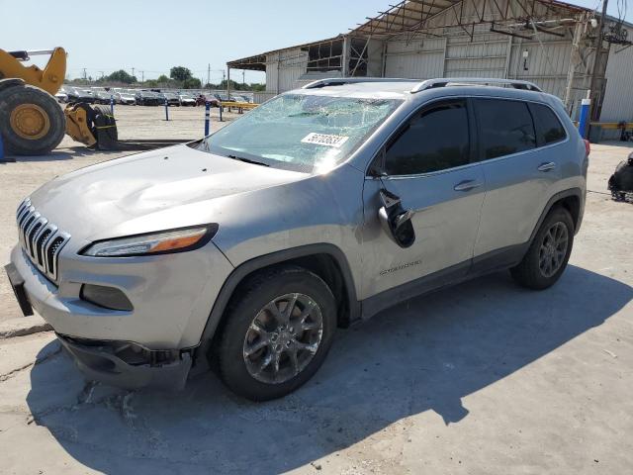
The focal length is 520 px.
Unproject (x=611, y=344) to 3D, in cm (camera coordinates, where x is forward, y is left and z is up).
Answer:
(378, -214, -78)

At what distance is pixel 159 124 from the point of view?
24031 mm

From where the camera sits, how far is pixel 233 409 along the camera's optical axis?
2.86 metres

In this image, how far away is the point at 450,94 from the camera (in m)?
3.64

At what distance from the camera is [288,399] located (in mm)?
2963

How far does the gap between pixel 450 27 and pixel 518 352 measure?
87.4ft

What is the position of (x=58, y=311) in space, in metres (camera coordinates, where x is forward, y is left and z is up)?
(2.45, 1.21, -0.35)

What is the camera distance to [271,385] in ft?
9.44

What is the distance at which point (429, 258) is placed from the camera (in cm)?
349

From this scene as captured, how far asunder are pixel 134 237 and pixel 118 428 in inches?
40.6

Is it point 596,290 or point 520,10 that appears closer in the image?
point 596,290

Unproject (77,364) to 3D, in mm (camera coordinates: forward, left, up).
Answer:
(2537, 1164, -619)

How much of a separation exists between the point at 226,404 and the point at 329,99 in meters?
2.18

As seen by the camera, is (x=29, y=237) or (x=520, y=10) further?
(x=520, y=10)

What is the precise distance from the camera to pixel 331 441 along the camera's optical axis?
2633 millimetres

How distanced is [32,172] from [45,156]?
252cm

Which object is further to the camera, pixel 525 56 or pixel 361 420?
pixel 525 56

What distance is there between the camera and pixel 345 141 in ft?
10.6

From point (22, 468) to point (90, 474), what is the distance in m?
0.32

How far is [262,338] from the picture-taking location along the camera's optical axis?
279 centimetres

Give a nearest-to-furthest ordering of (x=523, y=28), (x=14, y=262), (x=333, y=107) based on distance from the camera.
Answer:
(x=14, y=262) → (x=333, y=107) → (x=523, y=28)

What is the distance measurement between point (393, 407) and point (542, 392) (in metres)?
0.95

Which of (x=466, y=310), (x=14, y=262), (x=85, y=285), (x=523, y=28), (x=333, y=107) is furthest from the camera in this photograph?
(x=523, y=28)
